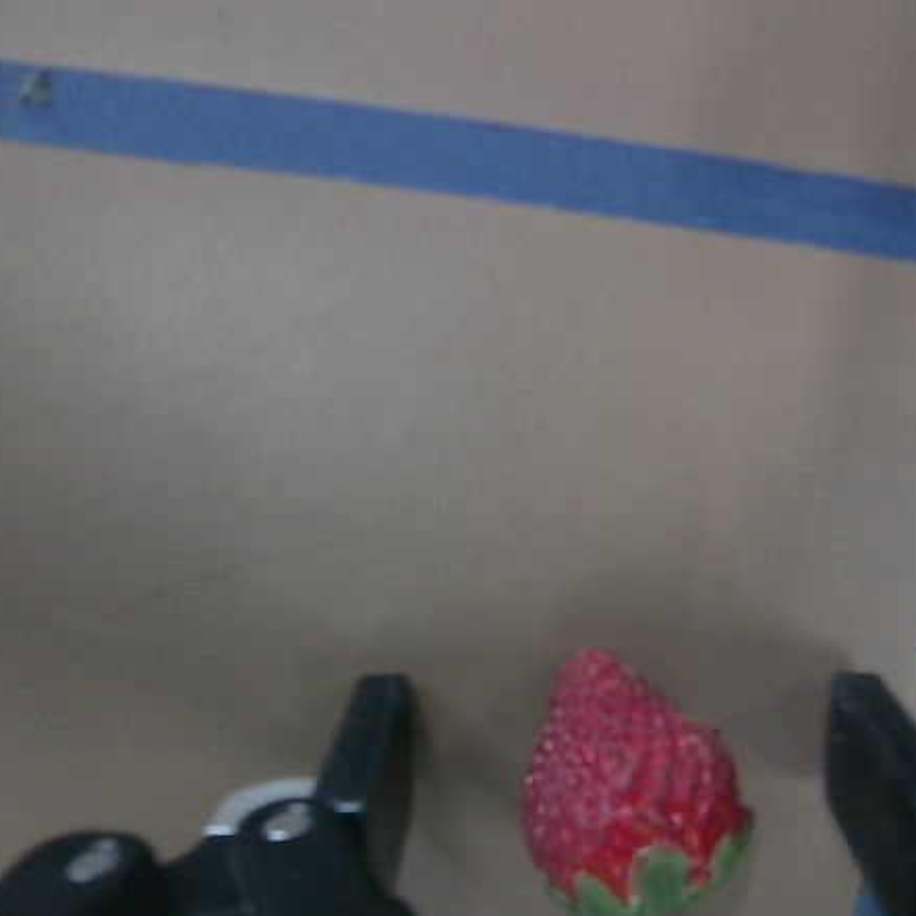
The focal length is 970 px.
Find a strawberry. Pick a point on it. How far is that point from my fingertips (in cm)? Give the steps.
Where the fingertips would meet: at (618, 729), depth ≈ 15.9 cm
Strawberry: at (637, 819), depth ≈ 12.0 cm
Ahead = object depth − fingertip depth = 12.0 − 15.9 = -3.9 cm
Right of the fingertips ≈ 0.0 cm
Down from the fingertips ≈ 0.2 cm
Straight-line distance = √(ahead² + right² + down²) = √((-3.9)² + 0.0² + 0.2²) = 3.9 cm
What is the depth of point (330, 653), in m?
0.145
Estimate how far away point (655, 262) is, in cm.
13.2
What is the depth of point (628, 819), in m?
0.121
